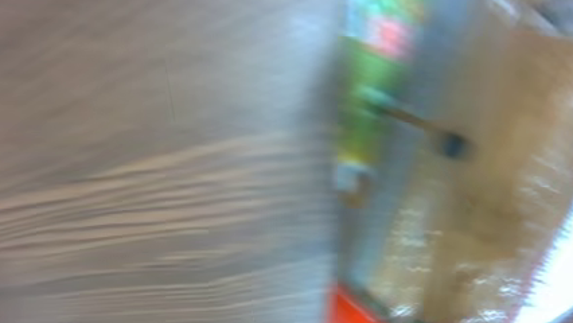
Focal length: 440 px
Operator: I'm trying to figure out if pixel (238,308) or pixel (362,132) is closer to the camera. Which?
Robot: Pixel (362,132).
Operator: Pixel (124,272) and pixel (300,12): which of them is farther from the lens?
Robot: Pixel (124,272).
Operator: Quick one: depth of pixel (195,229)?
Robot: 27.4cm.
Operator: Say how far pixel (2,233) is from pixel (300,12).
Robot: 26.9cm.
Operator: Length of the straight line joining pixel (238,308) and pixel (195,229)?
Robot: 6.4cm.
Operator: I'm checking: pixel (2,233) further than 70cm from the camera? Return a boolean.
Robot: False
